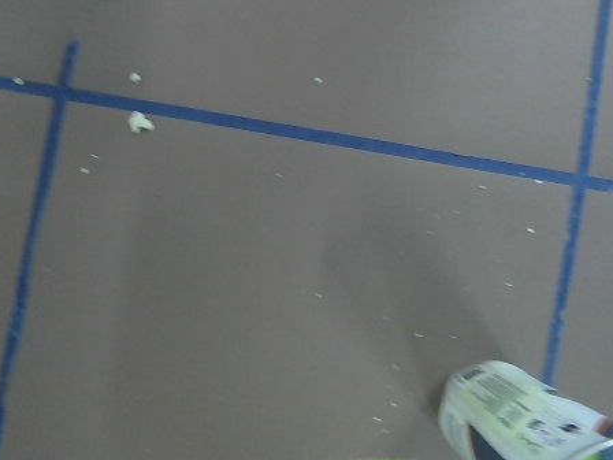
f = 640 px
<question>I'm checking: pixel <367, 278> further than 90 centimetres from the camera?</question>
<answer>no</answer>
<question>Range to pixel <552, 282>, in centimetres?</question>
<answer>Roughly 48.3 centimetres from the viewpoint.</answer>
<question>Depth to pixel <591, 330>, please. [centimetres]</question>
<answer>About 48.4 centimetres from the camera.</answer>
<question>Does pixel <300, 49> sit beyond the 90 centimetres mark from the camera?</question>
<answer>no</answer>
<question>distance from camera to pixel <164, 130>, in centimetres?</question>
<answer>47.8 centimetres or so.</answer>
